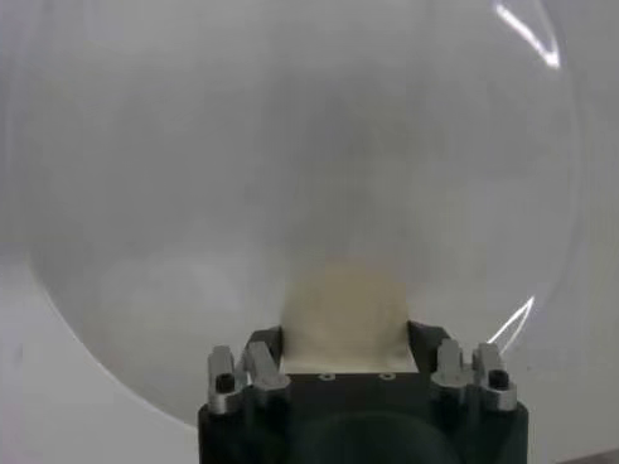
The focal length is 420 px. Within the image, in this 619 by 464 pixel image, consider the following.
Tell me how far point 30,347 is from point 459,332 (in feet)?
0.839

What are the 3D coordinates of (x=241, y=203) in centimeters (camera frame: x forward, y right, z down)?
(24.0, -3.9, -1.6)

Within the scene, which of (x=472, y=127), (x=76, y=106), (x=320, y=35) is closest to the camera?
(x=76, y=106)

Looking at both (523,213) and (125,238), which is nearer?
(125,238)

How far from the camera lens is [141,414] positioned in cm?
24.4

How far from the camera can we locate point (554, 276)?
0.925ft

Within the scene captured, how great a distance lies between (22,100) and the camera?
0.200 metres

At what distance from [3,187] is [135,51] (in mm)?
98

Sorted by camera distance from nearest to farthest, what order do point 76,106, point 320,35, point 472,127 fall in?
point 76,106 → point 320,35 → point 472,127

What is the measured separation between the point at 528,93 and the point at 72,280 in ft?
0.930

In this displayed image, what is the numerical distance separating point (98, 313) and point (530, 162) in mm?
274

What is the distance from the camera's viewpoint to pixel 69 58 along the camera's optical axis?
205 millimetres

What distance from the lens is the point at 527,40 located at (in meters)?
0.247

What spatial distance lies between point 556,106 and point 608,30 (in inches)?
3.01

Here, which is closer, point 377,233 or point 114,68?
point 114,68

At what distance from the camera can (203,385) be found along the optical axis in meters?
0.245

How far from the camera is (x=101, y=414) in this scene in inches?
9.41

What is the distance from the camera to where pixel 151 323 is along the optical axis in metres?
0.234

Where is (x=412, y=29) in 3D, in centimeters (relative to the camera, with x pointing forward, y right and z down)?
(24.5, 6.2, -12.0)

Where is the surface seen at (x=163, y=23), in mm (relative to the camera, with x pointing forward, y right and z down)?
(218, -75, -107)

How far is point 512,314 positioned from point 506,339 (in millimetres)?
19

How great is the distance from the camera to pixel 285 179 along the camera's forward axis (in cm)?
24.4
